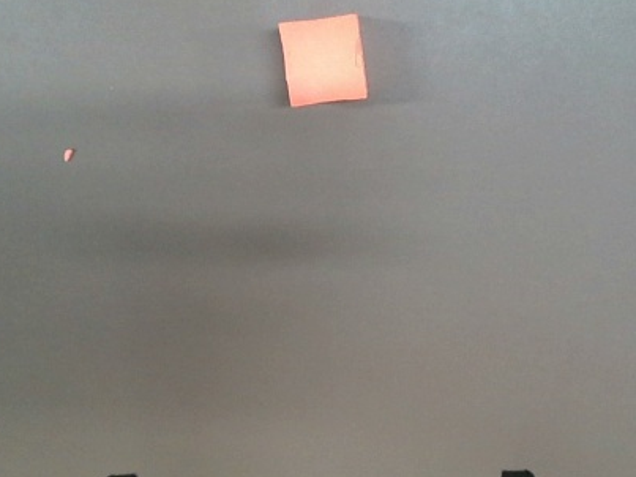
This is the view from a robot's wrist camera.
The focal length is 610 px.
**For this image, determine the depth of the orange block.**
about 0.465 m

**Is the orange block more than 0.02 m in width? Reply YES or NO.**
YES

